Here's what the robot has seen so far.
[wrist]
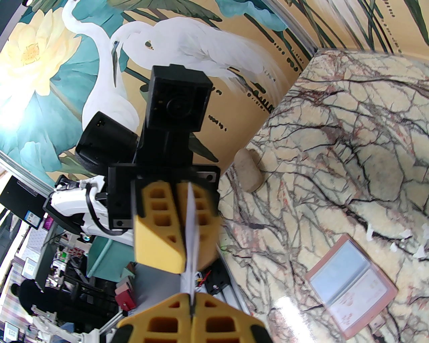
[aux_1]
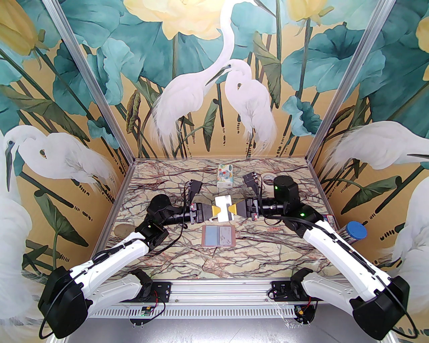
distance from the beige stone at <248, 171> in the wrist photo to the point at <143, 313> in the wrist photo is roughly 0.532 m
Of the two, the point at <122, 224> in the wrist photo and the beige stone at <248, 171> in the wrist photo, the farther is the beige stone at <248, 171> in the wrist photo.
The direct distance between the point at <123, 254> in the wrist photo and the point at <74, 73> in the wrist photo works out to 0.726 m.
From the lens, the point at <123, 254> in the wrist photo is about 0.875 m away.
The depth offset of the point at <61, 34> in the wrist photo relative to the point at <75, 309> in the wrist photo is -1.525 m.
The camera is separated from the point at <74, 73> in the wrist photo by 0.567 m.
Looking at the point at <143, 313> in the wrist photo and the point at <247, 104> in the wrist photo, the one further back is the point at <247, 104> in the wrist photo.
